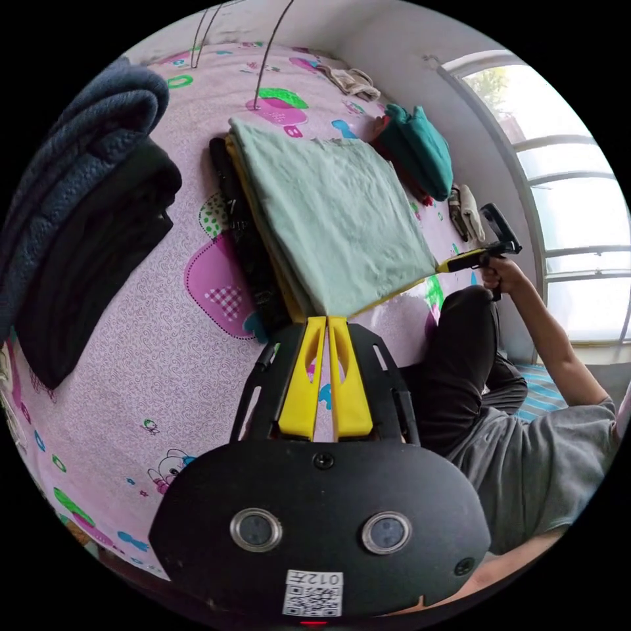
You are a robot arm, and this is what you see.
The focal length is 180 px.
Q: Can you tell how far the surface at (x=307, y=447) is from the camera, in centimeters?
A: It's about 4.9 cm away.
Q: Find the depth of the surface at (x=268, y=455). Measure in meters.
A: Approximately 0.047 m.
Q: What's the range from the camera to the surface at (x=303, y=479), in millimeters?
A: Approximately 41 mm.
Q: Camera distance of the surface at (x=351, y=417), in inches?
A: 2.5 in from the camera.
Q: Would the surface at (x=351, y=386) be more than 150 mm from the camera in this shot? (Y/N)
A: N
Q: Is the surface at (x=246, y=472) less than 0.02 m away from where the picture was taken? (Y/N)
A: N
